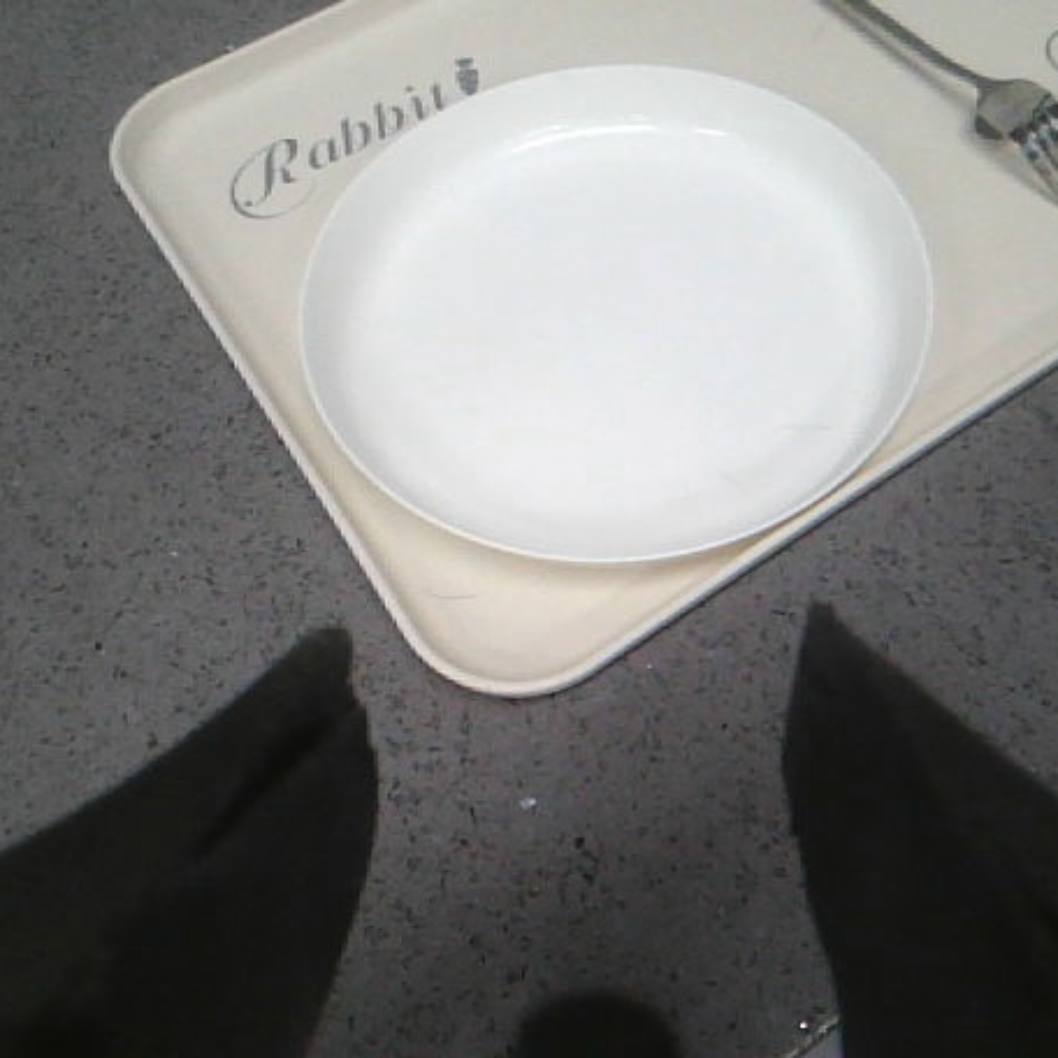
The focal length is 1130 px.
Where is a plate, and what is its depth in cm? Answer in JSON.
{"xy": [620, 302], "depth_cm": 35.2}
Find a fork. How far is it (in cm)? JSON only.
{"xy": [1017, 112], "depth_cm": 36.7}
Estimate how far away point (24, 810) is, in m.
0.284
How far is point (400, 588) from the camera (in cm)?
30.6
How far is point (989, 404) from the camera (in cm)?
32.1
